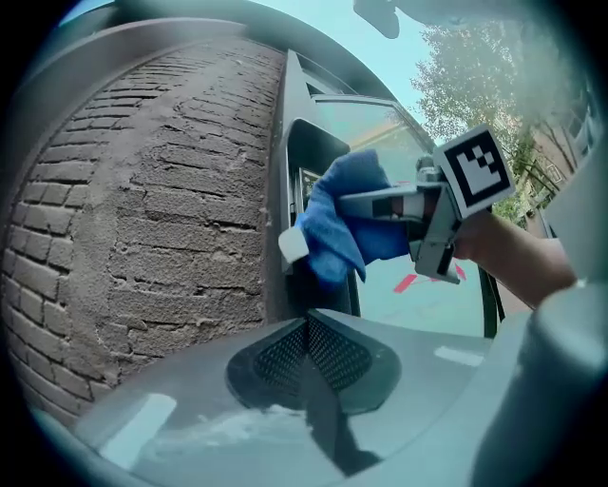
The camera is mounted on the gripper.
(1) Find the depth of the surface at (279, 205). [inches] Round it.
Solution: 9 in.
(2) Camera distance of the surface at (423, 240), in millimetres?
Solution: 131 mm.
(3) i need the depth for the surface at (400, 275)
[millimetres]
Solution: 445 mm.
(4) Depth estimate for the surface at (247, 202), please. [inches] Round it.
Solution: 13 in.
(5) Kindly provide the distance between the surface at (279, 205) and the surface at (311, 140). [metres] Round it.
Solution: 0.14 m.
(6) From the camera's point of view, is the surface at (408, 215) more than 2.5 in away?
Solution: Yes.
